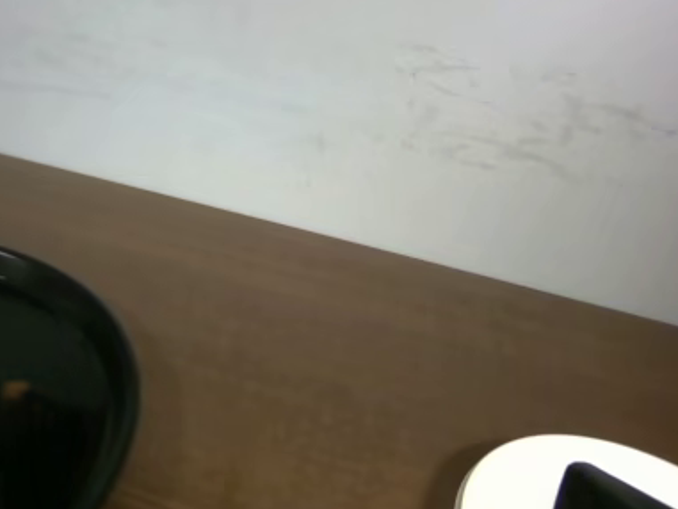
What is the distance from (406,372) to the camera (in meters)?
0.440

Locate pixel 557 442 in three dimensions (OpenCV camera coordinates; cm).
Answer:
(13.1, 11.4, 36.0)

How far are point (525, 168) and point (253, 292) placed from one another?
30.4 centimetres

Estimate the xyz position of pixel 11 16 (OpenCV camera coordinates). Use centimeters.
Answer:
(-35.0, -25.5, 58.9)

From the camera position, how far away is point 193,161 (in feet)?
2.076

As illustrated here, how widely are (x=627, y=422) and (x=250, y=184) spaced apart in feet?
1.373

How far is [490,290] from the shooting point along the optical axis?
612mm

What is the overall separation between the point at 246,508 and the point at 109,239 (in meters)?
0.323

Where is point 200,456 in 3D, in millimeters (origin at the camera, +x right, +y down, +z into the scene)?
(-79, 115, 317)

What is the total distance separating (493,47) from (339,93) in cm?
15.0

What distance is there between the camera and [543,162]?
1.964 feet

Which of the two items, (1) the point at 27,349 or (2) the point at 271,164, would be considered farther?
(2) the point at 271,164

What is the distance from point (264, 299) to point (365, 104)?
9.22 inches

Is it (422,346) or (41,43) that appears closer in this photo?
(422,346)

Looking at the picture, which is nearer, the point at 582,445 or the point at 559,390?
the point at 582,445

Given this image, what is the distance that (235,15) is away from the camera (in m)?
0.573

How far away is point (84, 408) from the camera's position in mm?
324

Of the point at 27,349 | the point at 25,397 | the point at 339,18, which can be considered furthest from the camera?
the point at 339,18

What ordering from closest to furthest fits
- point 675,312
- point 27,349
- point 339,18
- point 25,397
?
point 25,397 < point 27,349 < point 339,18 < point 675,312

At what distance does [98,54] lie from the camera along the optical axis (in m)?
0.597

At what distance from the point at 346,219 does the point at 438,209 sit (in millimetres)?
99

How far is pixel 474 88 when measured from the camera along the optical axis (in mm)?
579

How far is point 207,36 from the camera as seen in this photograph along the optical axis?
0.583m
